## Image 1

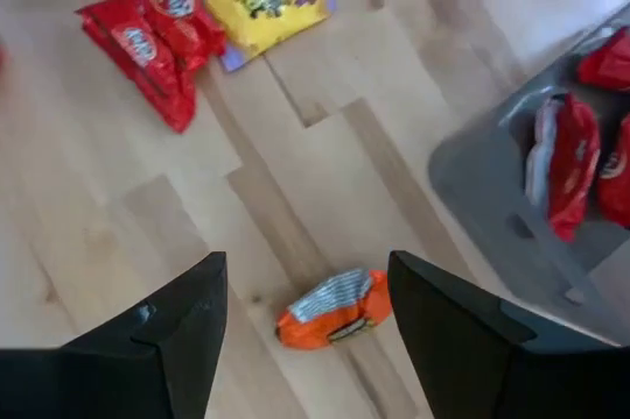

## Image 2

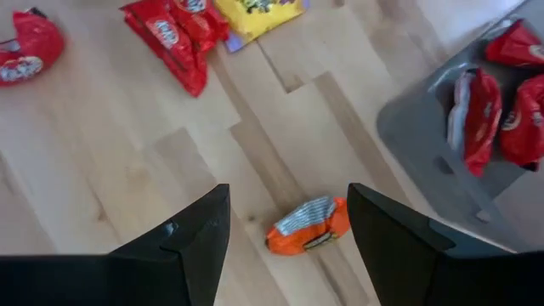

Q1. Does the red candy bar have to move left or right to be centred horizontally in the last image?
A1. Left.

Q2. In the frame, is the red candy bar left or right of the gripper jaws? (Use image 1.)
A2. Right.

